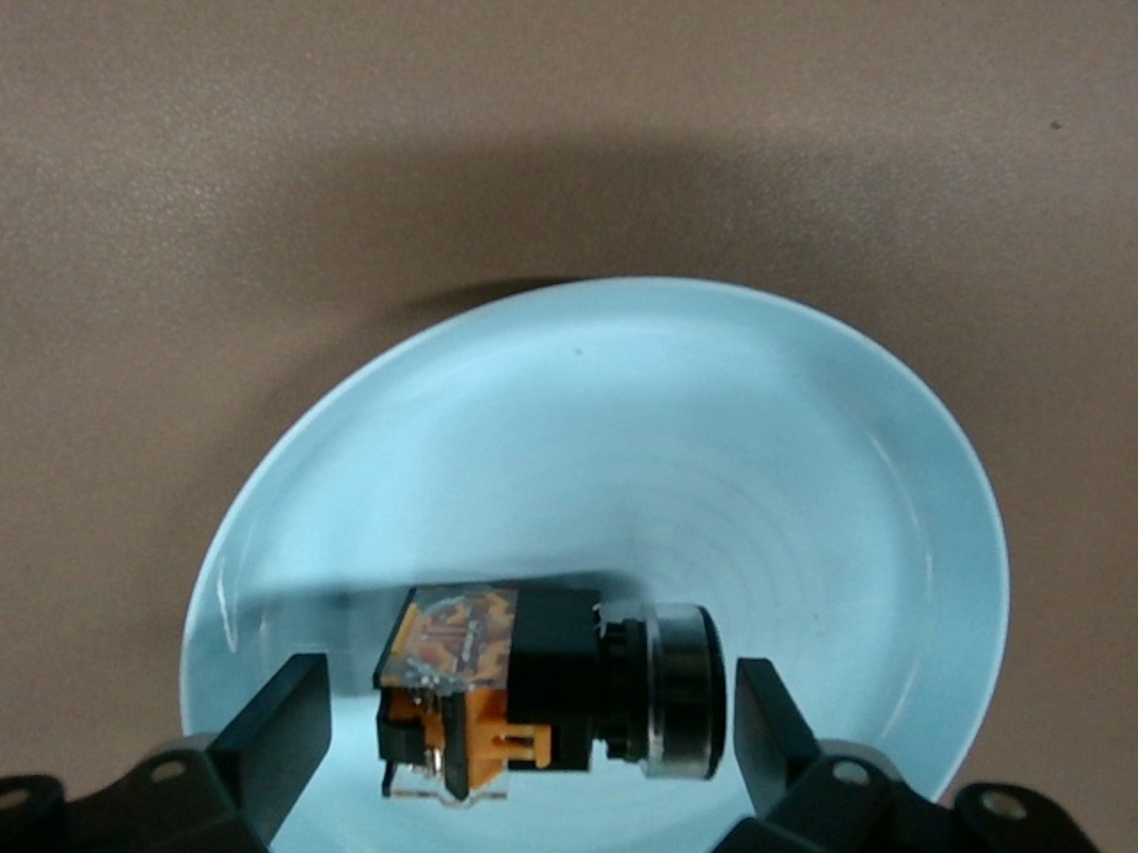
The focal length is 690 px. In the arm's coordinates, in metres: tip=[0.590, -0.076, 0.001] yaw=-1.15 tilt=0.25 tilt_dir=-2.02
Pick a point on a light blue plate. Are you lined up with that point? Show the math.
Light blue plate: pixel (653, 439)
Where the gripper would land: (528, 679)
Error right in the image ≈ 0.028 m
Error up in the image ≈ 0.062 m
Image right, in the arm's axes = (cos(yaw), sin(yaw)) = (cos(-1.15), sin(-1.15)) = (0.408, -0.913)
Image up, in the arm's axes = (-sin(yaw), cos(yaw)) = (0.913, 0.408)
Move = error right × image right + error up × image up = 0.028 × (0.408, -0.913) + 0.062 × (0.913, 0.408) = (0.068, 0.000) m
New position = tip + move = (0.590, -0.076) + (0.068, 0.000) = (0.658, -0.076) m
Distance to move = √(0.068² + 0.000²) = 0.068 m
Lined up (within 0.02 m)? 0.068 ≥ 0.02, so no
